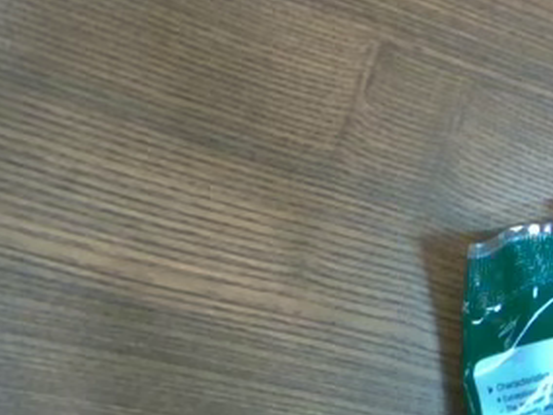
Estimate how far the spot at pixel column 503, row 215 lies from the spot at pixel column 439, row 154 in the physical scene.
(A) 3.3 cm (B) 6.5 cm
A
How far into the scene is the spot at pixel column 468, row 110, counting from the camera?
(A) 21.3 cm (B) 15.2 cm
A
Let me know the depth of the spot at pixel column 509, row 223.
(A) 10.3 cm (B) 22.4 cm (C) 32.9 cm (D) 15.2 cm
B
